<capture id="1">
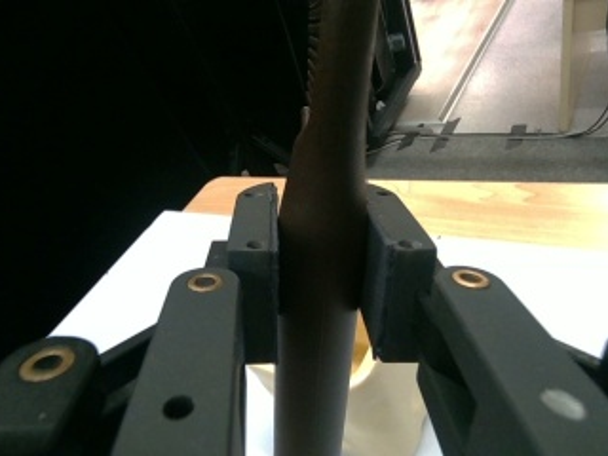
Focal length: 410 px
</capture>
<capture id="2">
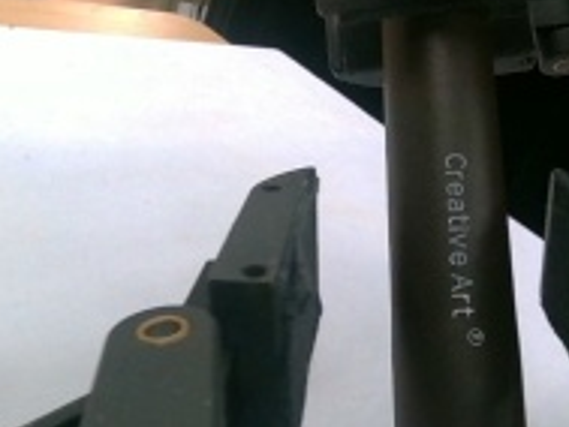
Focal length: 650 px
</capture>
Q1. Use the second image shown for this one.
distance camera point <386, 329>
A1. ~244 mm

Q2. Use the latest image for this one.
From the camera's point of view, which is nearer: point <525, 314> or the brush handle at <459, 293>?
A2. the brush handle at <459, 293>

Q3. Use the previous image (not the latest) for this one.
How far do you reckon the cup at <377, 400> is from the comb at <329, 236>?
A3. ~140 mm

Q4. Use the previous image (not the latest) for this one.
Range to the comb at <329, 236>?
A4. ~89 mm

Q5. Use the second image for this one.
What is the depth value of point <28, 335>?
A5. ~187 mm

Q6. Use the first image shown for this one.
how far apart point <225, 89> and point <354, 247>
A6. ~1378 mm

